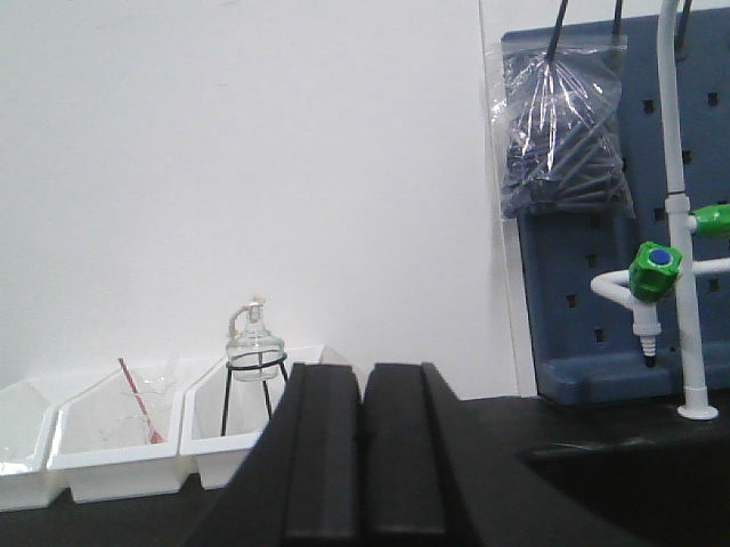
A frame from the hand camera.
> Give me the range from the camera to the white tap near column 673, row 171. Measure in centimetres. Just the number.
70.3
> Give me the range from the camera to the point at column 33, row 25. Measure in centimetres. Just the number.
85.9
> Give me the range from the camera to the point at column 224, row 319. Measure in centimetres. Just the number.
88.7
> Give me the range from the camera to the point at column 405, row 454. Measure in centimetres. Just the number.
8.7
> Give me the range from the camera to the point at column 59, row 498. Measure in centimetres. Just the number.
70.6
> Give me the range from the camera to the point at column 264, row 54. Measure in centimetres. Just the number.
85.9
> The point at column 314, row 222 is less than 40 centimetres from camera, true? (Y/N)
N
